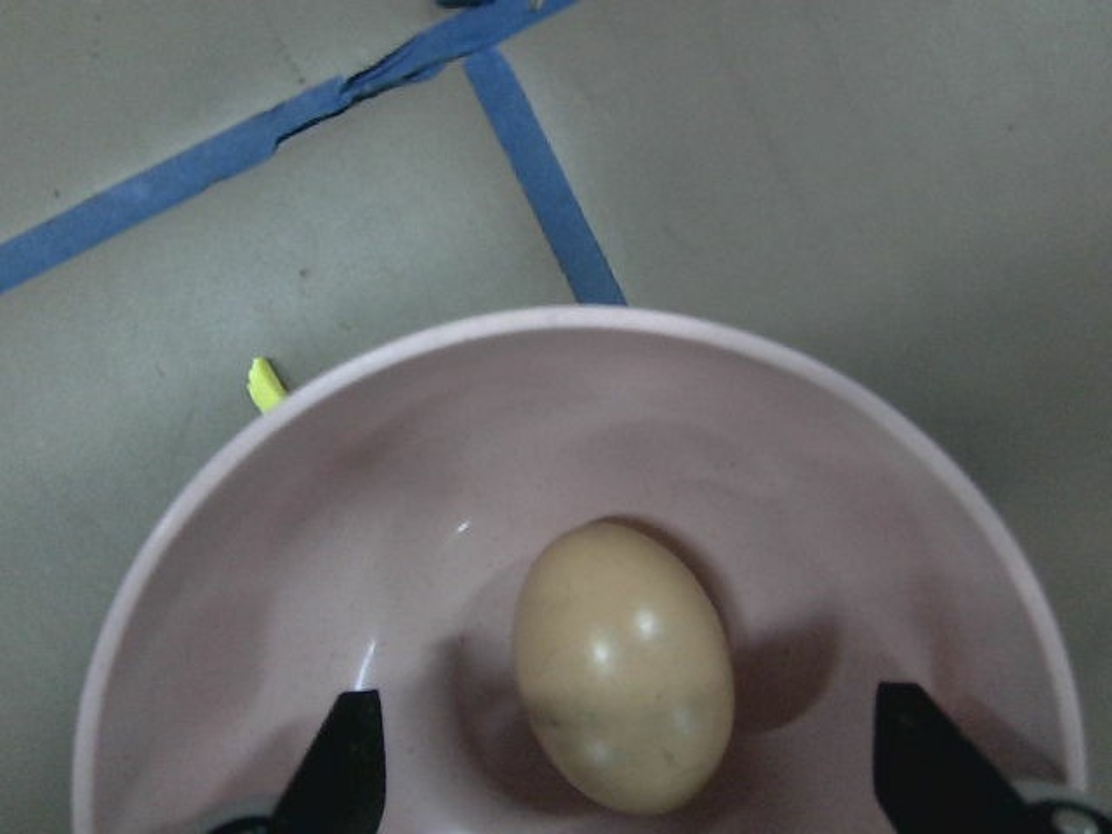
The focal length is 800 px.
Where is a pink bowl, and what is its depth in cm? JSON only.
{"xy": [311, 522], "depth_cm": 15.5}
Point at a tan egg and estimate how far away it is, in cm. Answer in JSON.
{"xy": [622, 666], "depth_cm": 15.4}
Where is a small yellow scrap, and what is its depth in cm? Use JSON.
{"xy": [261, 384], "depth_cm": 18.2}
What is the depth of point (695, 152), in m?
0.182
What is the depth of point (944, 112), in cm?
18.1
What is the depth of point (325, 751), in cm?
12.3
